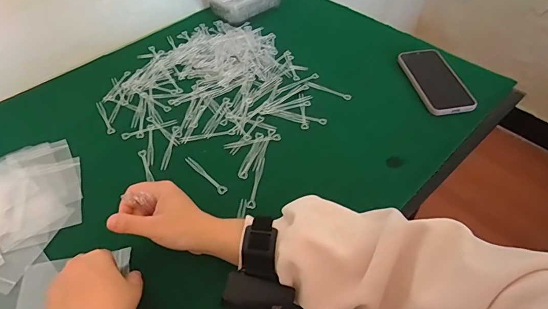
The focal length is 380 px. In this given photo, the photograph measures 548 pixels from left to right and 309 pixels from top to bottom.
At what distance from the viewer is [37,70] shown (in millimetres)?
655

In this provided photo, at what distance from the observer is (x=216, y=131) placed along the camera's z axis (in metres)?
0.59

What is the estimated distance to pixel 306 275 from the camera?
0.37 metres

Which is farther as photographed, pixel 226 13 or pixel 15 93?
pixel 226 13

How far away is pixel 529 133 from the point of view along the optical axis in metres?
1.47

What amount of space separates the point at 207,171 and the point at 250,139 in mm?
84

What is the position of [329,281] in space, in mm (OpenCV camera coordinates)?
(53, 122, 367)

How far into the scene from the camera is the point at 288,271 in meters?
0.38

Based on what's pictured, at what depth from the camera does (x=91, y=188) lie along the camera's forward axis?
0.52 m

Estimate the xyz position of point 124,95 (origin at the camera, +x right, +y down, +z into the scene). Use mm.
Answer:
(-256, -100, 646)

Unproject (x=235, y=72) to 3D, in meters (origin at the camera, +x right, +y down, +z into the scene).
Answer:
(-0.068, -0.146, 0.676)

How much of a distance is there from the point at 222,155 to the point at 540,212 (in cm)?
129.5

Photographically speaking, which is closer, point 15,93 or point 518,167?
point 15,93

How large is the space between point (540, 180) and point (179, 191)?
136.4cm

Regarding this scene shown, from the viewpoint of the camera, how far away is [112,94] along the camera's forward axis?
0.65 m

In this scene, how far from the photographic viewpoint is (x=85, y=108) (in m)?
0.63

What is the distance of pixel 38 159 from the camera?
546mm

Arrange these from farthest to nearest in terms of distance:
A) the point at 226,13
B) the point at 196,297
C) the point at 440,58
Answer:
the point at 226,13 > the point at 440,58 > the point at 196,297

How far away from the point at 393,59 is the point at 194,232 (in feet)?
1.55

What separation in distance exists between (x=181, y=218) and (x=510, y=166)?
1340mm

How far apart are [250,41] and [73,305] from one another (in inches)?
20.85

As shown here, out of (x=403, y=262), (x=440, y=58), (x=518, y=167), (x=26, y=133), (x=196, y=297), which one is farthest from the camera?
(x=518, y=167)
